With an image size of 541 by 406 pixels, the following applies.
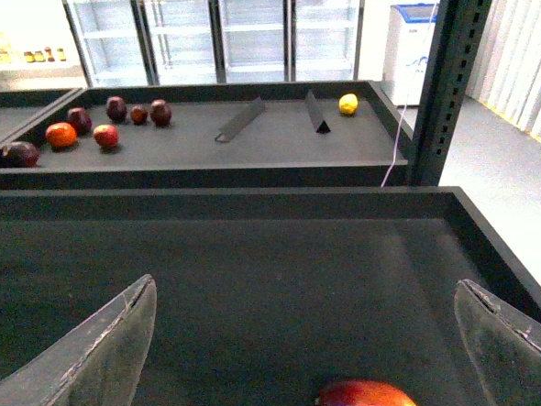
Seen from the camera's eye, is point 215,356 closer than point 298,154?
Yes

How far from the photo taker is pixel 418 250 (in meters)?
0.729

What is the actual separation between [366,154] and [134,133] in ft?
2.575

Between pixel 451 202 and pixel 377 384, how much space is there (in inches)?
18.46

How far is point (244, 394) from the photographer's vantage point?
483 mm

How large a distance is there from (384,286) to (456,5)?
20.15 inches

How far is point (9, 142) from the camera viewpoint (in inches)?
42.62

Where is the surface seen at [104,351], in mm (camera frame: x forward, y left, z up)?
(73, 33, -30)

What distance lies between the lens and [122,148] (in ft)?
3.848

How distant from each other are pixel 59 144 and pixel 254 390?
1.055m

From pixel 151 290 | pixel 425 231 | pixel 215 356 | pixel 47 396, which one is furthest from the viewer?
pixel 425 231

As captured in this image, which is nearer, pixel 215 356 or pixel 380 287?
pixel 215 356

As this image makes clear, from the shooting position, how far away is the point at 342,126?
124.7 cm

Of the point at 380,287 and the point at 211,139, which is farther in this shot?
the point at 211,139

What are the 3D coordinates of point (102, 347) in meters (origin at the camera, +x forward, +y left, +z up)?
(0.072, 0.034, -0.029)

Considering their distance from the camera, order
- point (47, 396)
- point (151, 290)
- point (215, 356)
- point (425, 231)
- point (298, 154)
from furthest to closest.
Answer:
point (298, 154) > point (425, 231) > point (215, 356) > point (151, 290) > point (47, 396)

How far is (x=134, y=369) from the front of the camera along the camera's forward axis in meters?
0.084

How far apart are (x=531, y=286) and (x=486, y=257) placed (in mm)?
108

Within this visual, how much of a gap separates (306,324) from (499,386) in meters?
0.521

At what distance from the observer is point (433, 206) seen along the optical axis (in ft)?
2.620

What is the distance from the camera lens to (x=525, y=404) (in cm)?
7.4

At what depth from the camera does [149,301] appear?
95mm

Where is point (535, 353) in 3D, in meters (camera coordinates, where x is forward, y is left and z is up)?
(0.071, -0.053, -0.030)
